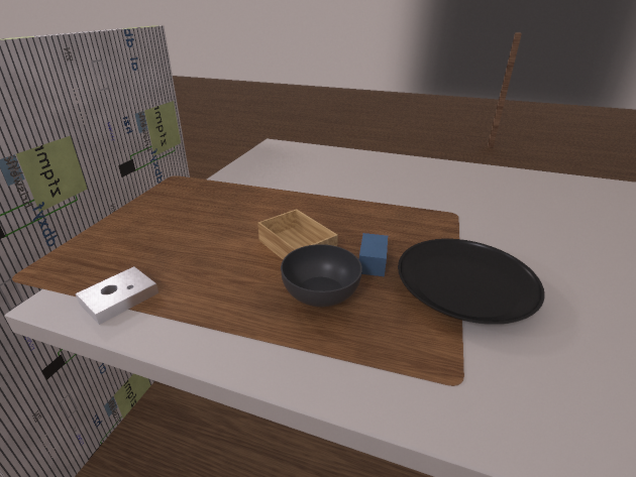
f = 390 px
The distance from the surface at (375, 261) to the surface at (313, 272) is 0.077 metres.
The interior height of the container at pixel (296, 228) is 0.027 metres.
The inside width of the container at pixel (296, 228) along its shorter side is 0.061 metres.
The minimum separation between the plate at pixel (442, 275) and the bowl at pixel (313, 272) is 0.050 metres.
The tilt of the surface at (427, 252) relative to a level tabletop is 25°.
